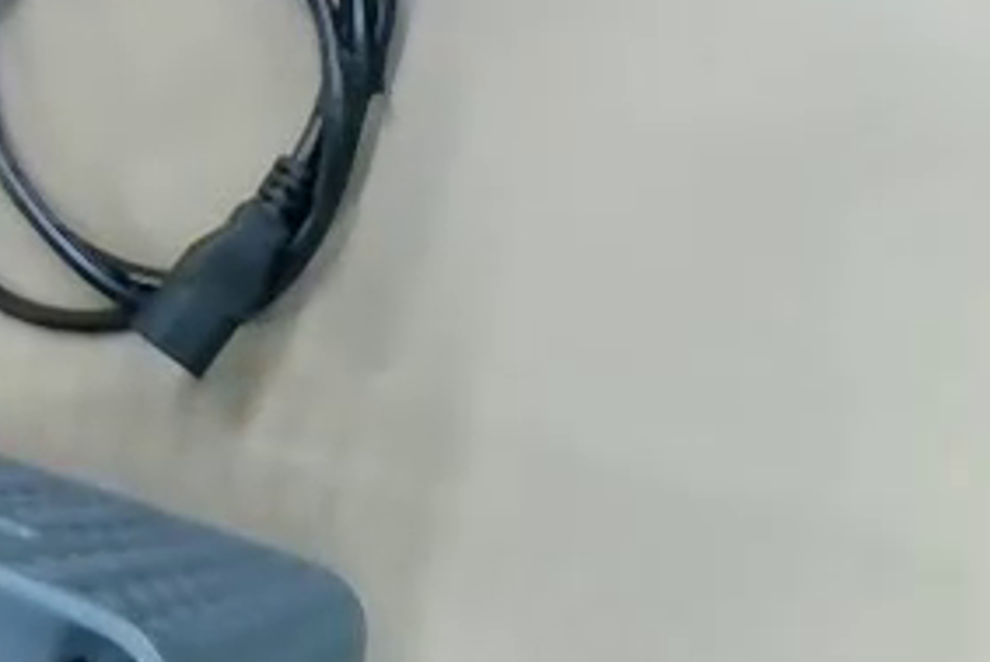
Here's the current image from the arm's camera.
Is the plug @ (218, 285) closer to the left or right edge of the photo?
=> left
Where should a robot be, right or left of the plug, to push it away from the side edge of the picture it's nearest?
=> left
